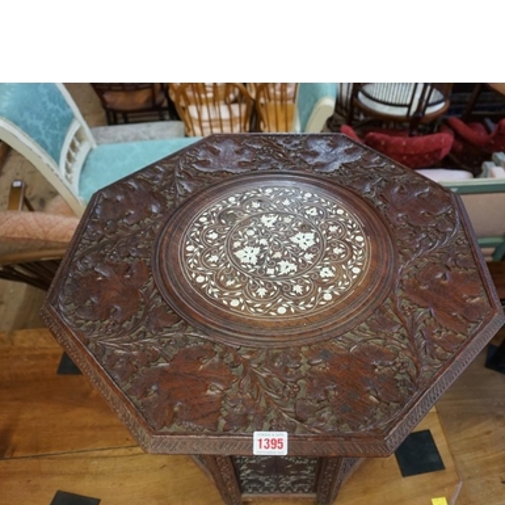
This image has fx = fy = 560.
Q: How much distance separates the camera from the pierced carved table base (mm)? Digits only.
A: 753
